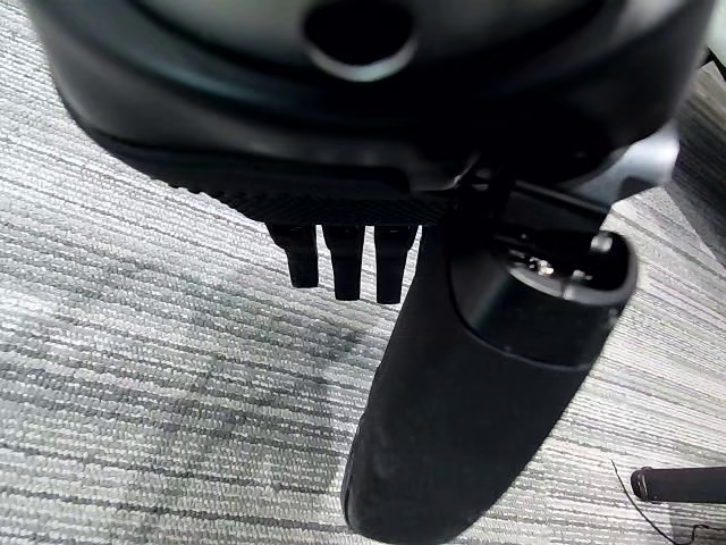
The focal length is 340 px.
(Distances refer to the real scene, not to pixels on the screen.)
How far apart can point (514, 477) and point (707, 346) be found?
22.70 inches

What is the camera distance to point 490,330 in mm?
54

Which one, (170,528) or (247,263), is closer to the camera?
(170,528)

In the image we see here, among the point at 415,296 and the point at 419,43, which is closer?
the point at 419,43

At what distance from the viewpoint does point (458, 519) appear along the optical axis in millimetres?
82

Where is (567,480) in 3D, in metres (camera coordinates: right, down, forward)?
(0.159, 0.165, 0.290)

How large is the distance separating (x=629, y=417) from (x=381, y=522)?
37.2 cm

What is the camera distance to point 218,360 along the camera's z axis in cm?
20.9

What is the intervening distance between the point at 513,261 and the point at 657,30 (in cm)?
3.0

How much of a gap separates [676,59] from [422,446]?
0.239 feet

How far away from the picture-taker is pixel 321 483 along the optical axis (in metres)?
0.212

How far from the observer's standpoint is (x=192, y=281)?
0.714 ft

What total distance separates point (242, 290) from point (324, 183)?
193 mm

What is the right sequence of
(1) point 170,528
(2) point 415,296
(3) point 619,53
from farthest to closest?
(1) point 170,528
(2) point 415,296
(3) point 619,53

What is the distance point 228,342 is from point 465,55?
0.702 ft

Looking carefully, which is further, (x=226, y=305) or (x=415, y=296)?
(x=226, y=305)

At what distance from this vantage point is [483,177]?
0.054 meters

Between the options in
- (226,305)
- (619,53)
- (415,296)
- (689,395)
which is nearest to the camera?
(619,53)

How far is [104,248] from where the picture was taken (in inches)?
7.99

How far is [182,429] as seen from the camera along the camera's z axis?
19.0 centimetres

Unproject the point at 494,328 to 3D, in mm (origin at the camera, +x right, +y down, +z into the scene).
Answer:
(18, 7, 54)

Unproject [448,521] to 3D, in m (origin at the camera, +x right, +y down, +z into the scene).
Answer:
(0.017, 0.057, 0.083)

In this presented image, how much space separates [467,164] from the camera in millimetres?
52
